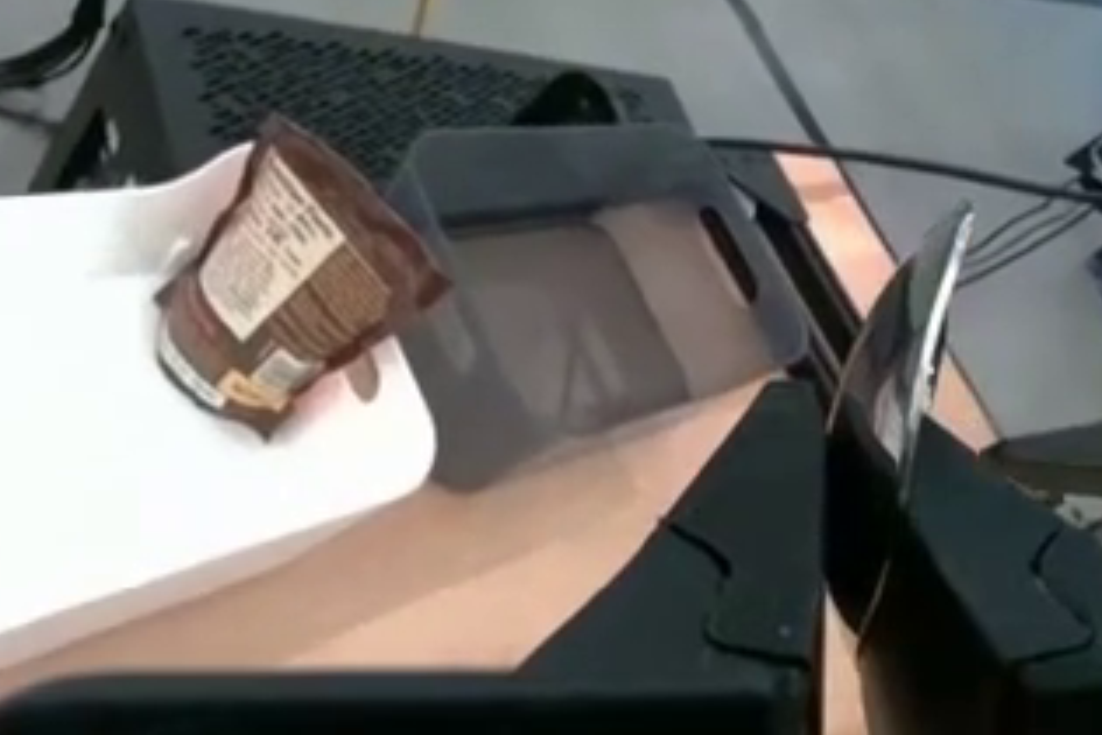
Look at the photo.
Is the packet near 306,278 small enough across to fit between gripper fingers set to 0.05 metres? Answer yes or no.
No
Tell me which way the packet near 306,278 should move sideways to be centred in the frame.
Right
